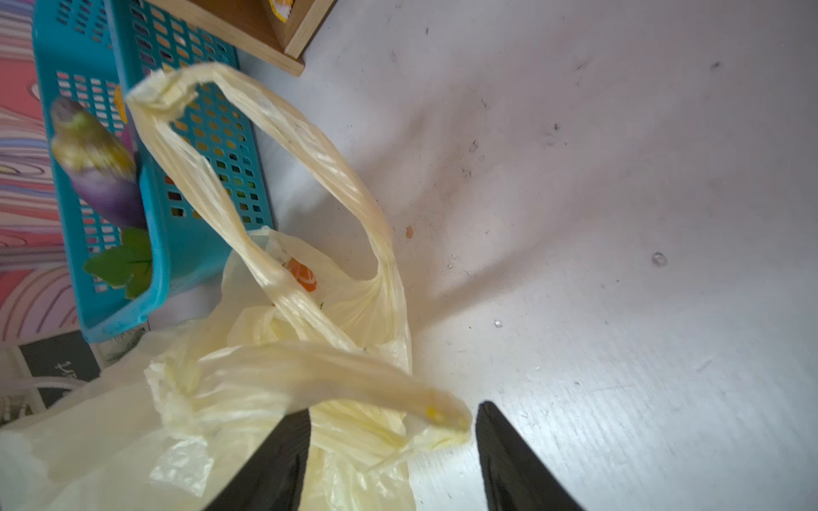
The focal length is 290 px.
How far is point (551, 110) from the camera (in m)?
0.14
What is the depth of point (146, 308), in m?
0.19
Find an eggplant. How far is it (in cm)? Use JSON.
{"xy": [92, 155], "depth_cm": 14.5}
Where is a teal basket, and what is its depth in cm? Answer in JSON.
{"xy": [100, 43], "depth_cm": 34.8}
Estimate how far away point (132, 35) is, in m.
0.19
